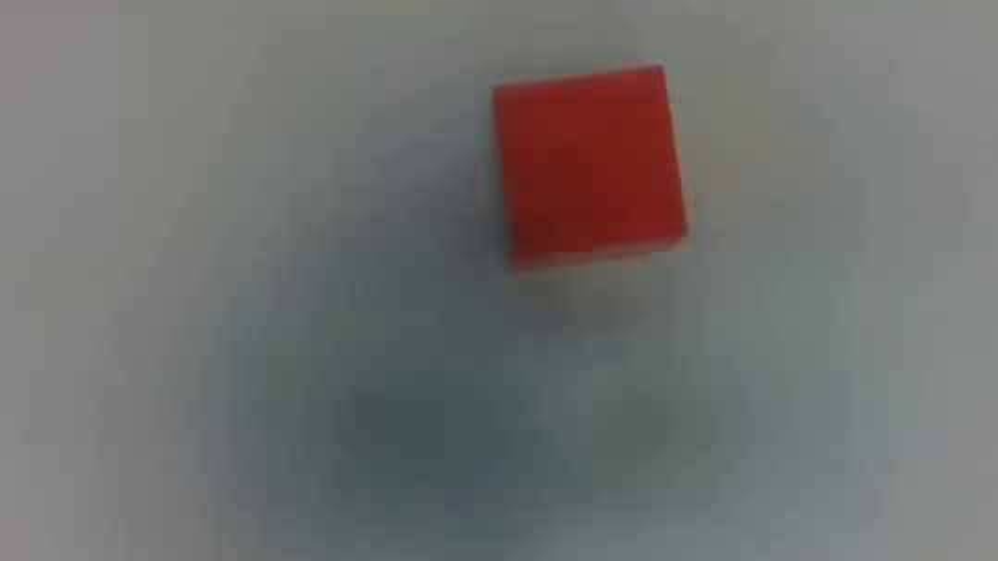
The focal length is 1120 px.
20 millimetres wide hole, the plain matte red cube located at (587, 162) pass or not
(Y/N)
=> N
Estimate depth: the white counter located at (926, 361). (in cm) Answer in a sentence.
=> The white counter located at (926, 361) is at a depth of 30.2 centimetres.
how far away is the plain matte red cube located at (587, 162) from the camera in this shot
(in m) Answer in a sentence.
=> Along the camera's viewing axis, the plain matte red cube located at (587, 162) is 0.262 metres out.
